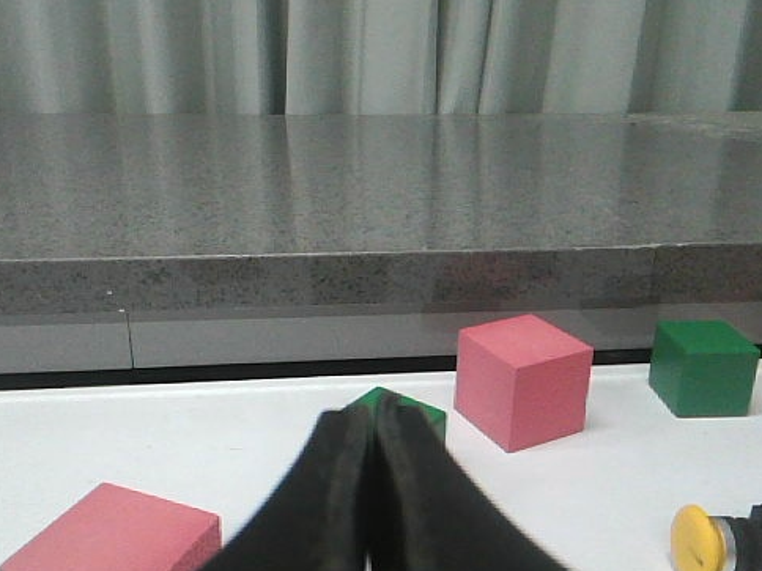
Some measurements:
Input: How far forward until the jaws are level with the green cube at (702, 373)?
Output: 34.4 centimetres
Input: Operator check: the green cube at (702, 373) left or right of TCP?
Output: Right
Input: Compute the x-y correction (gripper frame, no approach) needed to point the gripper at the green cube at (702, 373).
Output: Right by 21.7 centimetres / down by 15.6 centimetres
